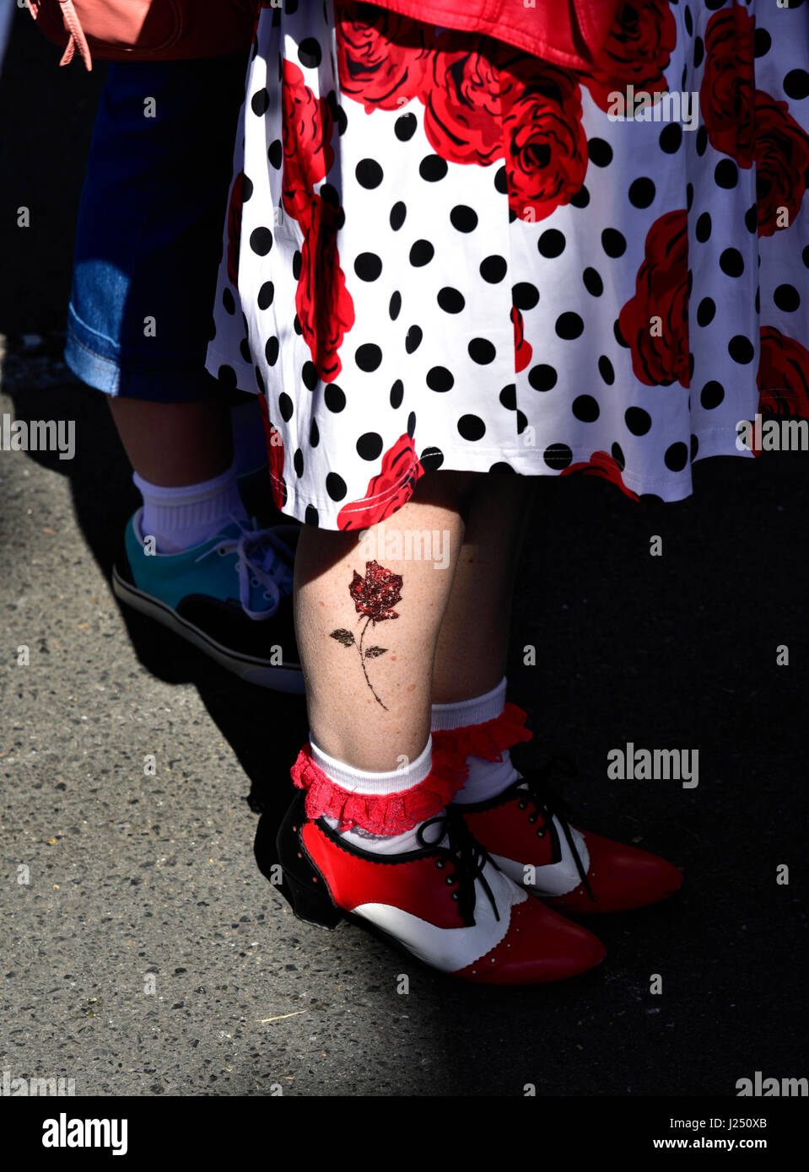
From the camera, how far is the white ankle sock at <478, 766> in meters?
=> 1.36 m.
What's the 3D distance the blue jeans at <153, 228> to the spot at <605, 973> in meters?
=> 0.66 m.
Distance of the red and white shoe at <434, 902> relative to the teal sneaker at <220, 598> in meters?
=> 0.40 m.
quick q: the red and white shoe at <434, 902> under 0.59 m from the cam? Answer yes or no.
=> No.
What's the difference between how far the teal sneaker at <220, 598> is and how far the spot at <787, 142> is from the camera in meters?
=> 0.41 m.
